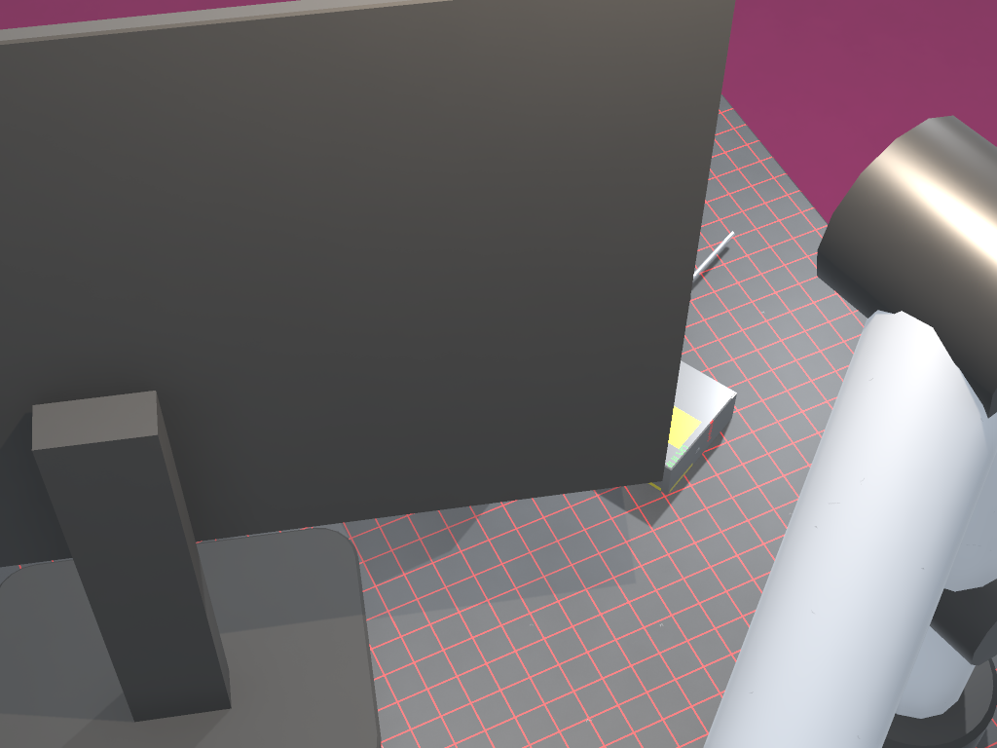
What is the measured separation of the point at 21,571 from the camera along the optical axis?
3.293ft

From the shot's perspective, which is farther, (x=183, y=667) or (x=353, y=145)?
(x=183, y=667)

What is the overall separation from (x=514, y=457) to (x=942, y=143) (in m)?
0.333

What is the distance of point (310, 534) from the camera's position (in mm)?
1021

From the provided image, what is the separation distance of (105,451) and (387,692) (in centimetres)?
29.5

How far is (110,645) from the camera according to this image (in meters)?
0.872

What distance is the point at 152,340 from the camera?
72.5 cm

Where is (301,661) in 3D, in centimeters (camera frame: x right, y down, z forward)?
(-11.5, 16.8, 96.8)

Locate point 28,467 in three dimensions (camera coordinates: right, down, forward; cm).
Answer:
(-22.2, 4.4, 78.4)

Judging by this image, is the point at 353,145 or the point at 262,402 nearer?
the point at 353,145

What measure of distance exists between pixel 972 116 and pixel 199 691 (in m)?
1.735

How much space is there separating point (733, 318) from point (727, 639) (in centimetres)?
24.9

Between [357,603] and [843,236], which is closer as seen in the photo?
[843,236]

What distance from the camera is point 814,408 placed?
109.5 cm

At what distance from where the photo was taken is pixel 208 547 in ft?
3.329

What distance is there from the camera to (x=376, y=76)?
62.5 cm

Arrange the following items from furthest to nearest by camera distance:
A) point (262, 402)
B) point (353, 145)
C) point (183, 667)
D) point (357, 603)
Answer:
point (357, 603) → point (183, 667) → point (262, 402) → point (353, 145)

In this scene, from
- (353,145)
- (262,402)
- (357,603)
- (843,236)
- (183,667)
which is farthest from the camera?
(357,603)

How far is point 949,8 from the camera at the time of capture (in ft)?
8.161

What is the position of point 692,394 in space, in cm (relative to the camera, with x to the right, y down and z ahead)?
(12.5, 1.3, 106.4)

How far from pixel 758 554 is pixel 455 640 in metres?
0.196

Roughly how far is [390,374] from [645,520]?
0.318 meters

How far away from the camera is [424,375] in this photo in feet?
2.544
